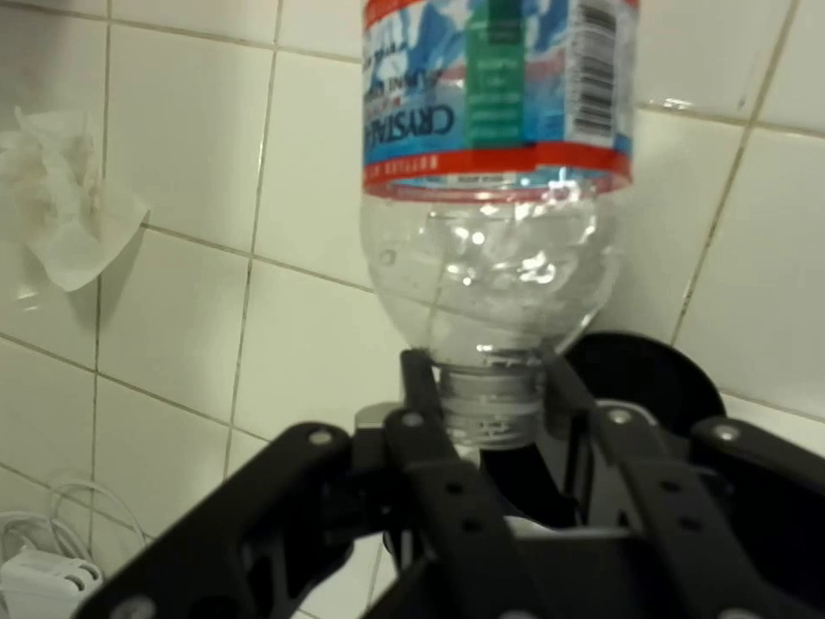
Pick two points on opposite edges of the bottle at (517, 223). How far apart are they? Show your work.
Physical size: about 6.1 cm
Opposite edges: (360, 221), (618, 225)
Size in the image = sqrt((618 - 360)^2 + (225 - 221)^2) = 258 px
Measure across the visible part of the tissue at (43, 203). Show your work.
Physical size: about 7.5 cm
Opposite edges: (8, 239), (96, 151)
Size in the image = sqrt((96 - 8)^2 + (239 - 151)^2) = 124 px
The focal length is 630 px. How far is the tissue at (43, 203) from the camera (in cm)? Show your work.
Depth = focal length * physical size / size in the image = 630 * 7.5 / 124 = 38.1 cm
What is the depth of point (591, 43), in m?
0.131
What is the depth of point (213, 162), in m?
0.351
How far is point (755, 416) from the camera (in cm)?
27.2
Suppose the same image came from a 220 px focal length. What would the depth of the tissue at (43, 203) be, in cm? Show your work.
Depth = focal length * physical size / size in the image = 220 * 7.5 / 124 = 13.3 cm
